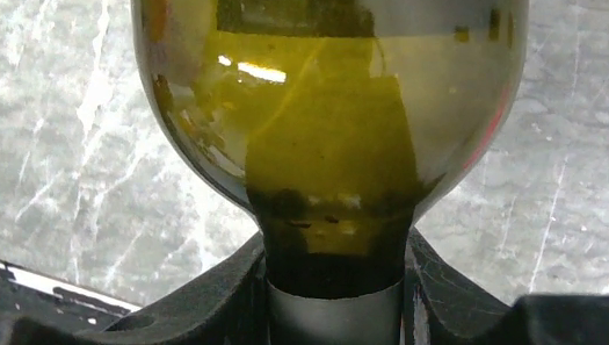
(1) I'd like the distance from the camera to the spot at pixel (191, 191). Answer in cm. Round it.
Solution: Around 32 cm.
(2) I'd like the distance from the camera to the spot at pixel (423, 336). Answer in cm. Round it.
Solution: Around 8 cm.
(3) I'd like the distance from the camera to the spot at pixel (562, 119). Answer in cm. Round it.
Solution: Around 26 cm.
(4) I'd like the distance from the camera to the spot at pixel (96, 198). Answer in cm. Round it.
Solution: Around 34 cm.
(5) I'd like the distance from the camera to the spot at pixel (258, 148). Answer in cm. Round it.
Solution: Around 8 cm.
